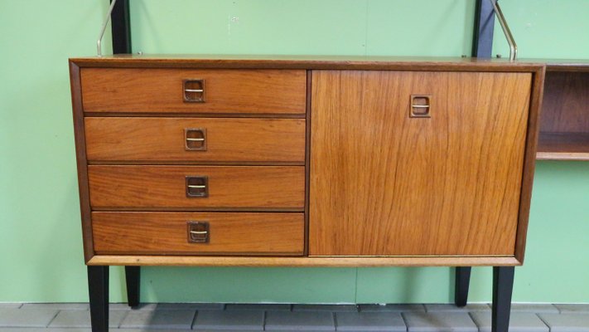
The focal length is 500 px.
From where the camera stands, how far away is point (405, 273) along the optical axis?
6.82 ft

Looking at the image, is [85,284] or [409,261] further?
[85,284]

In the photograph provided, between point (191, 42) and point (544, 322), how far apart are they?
175 cm

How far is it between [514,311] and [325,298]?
771 mm

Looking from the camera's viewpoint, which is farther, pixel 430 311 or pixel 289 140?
pixel 430 311

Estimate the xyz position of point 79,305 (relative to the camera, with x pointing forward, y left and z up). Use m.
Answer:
(2.07, 0.89, -0.58)

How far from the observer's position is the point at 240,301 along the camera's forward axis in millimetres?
2096

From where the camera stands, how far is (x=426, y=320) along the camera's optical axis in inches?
78.3

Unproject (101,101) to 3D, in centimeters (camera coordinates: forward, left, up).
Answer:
(146, 56, 19)

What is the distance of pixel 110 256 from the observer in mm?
1565

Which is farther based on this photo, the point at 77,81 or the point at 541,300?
the point at 541,300

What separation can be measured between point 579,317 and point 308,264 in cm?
122

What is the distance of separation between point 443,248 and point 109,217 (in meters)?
1.04

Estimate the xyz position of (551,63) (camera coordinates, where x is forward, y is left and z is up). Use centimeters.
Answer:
(157, -80, 32)

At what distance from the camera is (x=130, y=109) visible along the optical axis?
1.46m

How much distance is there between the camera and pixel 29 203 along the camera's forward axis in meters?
1.99

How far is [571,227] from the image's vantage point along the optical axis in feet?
6.73

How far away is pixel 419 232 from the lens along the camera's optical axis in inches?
61.5

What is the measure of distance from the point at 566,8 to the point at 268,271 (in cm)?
153

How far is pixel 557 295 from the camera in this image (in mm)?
2107

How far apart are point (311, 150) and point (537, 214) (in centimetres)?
110
